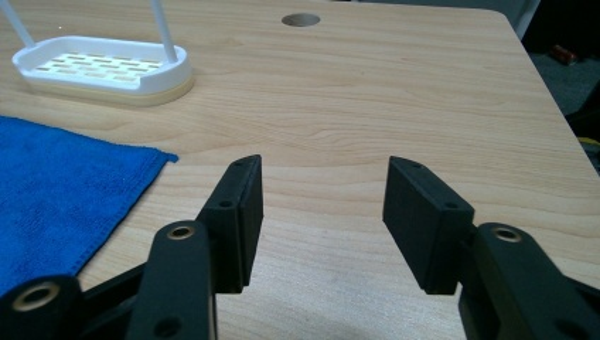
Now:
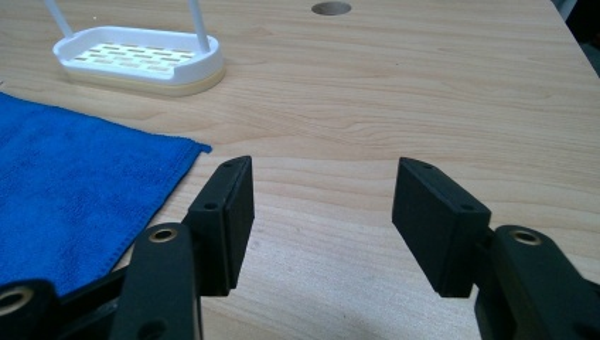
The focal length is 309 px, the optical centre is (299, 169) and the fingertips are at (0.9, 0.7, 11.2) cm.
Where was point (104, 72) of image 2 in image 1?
[67, 83]
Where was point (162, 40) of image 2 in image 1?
[129, 50]
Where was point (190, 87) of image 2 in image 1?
[157, 96]
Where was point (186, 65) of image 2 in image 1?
[152, 75]
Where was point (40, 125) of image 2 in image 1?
out of view
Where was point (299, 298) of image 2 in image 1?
[262, 303]
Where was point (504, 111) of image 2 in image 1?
[461, 116]
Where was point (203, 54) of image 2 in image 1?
[170, 64]
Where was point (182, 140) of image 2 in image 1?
[147, 150]
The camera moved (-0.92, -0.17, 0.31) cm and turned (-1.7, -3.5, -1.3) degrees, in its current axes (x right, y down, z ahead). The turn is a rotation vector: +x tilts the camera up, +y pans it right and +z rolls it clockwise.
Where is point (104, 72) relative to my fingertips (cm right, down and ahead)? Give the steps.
Same point in image 1: (67, 83)
Lens distortion: small
Corrected for the turn = (67, 83) rotated by (1.7, 3.5, 1.3) degrees = (95, 72)
Disparity in x = 95 - 104 = -9 px, too small to triangulate
Estimated depth ≈ 26.8 cm
Right of the camera ≈ -17.2 cm
Down from the camera ≈ -8.5 cm
Offset = (right, down, depth) - fingertips = (-17.2, -8.5, 26.8) - (0.9, 0.7, 11.2) = (-18.1, -9.2, 15.6) cm
Between the fingers? no
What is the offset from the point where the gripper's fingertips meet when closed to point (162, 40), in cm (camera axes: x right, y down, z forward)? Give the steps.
Same point in image 1: (129, 50)
Lens distortion: small
Corrected for the turn = (129, 50) rotated by (1.7, 3.5, 1.3) degrees = (154, 40)
Disparity in x = 154 - 162 = -8 px, too small to triangulate
Estimated depth ≈ 29.7 cm
Right of the camera ≈ -13.3 cm
Down from the camera ≈ -12.6 cm
Offset = (right, down, depth) - fingertips = (-13.3, -12.6, 29.7) - (0.9, 0.7, 11.2) = (-14.2, -13.3, 18.5) cm
Between the fingers? no
